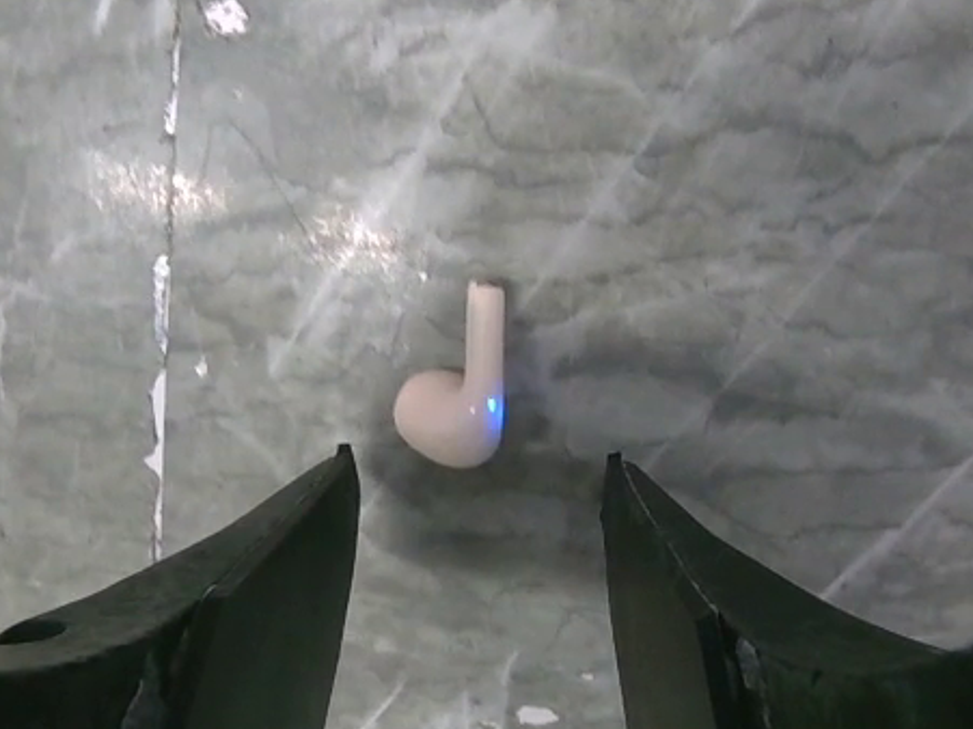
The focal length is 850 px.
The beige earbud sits 5.5 inches from the camera.
